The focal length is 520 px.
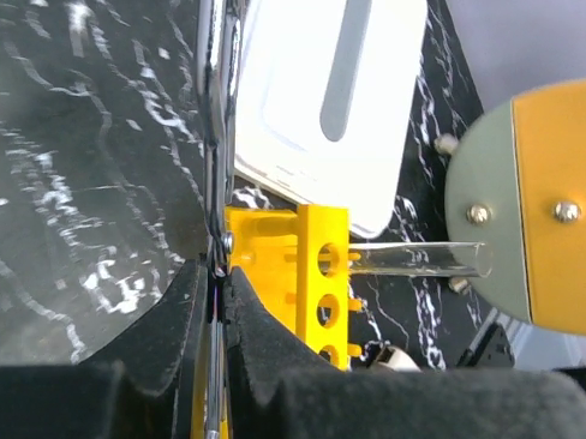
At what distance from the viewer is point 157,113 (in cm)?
35.3

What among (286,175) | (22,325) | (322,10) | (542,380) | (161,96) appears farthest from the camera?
(322,10)

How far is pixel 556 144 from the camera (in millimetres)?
500

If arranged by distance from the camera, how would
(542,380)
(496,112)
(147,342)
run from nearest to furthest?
1. (542,380)
2. (147,342)
3. (496,112)

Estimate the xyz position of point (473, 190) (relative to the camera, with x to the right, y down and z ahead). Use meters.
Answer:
(0.181, -0.030, 0.555)

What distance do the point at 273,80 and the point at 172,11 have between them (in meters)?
0.10

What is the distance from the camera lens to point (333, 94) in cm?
46.2

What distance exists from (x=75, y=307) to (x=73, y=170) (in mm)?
85

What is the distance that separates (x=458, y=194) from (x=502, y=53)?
222mm

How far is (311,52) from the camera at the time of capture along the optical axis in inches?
17.54

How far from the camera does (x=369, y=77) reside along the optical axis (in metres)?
0.50

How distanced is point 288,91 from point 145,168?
14.3 centimetres

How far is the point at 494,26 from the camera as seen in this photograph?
2.152 ft

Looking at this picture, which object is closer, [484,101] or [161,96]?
[161,96]

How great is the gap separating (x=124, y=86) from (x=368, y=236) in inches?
10.52

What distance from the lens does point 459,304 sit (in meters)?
0.63

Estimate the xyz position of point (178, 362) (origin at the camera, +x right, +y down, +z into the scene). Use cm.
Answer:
(-1.7, 2.1, 7.7)

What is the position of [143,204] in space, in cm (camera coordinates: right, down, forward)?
(-10.2, -1.0, 34.3)

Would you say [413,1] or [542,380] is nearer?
[542,380]

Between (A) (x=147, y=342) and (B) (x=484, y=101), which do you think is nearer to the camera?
(A) (x=147, y=342)

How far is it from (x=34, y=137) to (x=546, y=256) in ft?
1.49

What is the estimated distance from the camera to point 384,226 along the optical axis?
50.7 centimetres

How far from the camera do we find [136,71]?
0.34 metres
